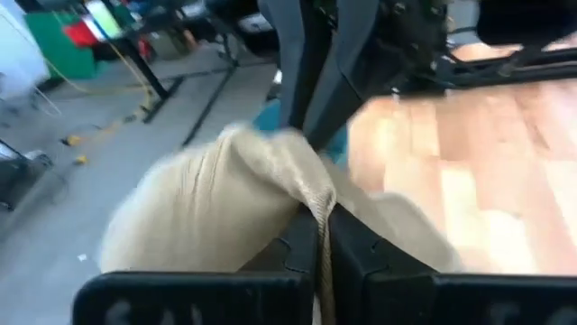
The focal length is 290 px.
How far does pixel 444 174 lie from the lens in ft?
1.59

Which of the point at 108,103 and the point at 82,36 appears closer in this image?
the point at 82,36

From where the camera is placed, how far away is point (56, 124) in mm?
3565

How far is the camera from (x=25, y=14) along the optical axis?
144.63 inches

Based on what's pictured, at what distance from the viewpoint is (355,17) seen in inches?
5.03

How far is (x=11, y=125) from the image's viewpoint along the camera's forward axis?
12.954 ft

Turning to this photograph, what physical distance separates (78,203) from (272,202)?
279.9 cm

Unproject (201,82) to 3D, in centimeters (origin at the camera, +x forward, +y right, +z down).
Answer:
(318.3, -98.1, -90.4)

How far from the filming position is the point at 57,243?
80.88 inches

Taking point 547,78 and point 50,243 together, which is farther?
point 50,243

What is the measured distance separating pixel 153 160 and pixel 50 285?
1.07 m

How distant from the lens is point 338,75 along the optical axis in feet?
0.43

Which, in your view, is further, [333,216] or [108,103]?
[108,103]

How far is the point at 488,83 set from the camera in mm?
593

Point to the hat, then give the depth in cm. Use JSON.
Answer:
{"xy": [317, 195], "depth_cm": 9.4}

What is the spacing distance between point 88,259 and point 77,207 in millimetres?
639

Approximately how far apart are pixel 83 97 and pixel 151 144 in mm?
2234

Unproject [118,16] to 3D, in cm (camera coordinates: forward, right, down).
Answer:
(219.6, -131.4, -113.0)
